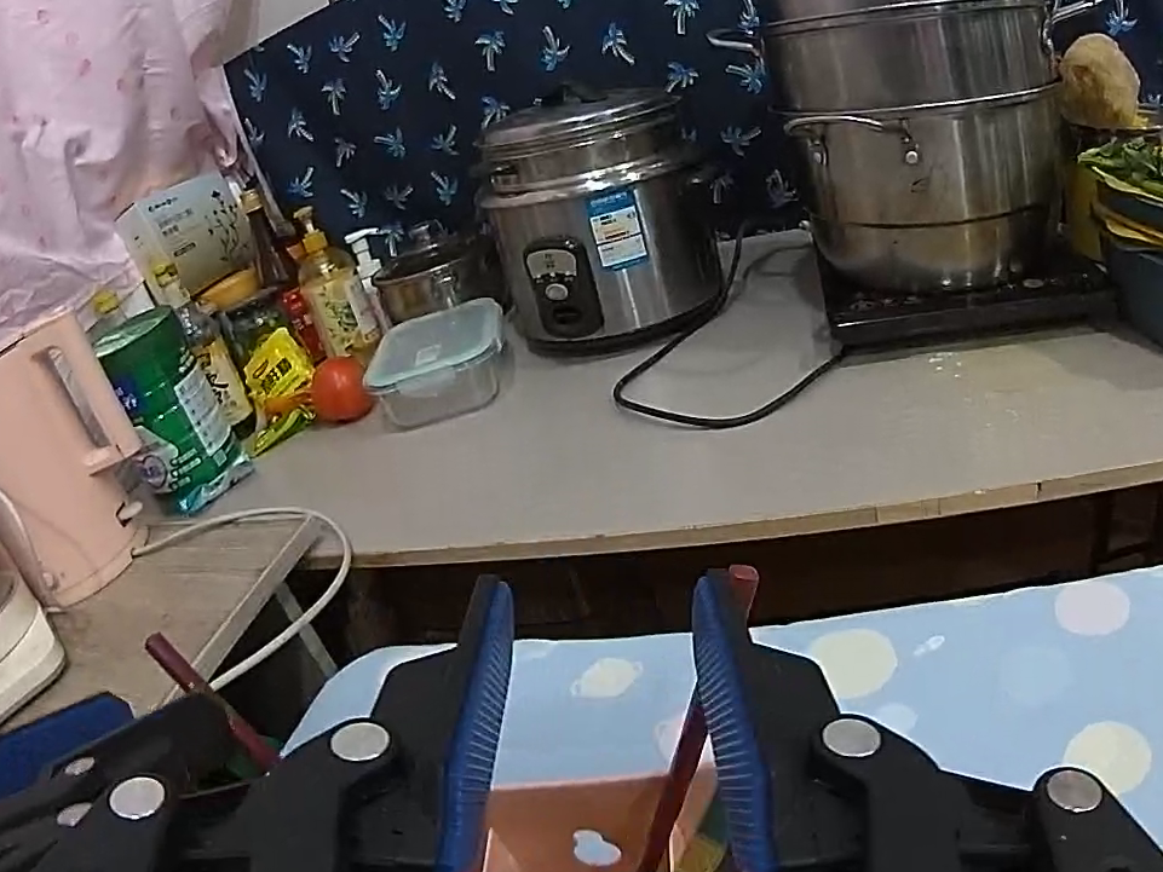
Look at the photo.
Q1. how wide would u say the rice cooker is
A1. 23.3cm

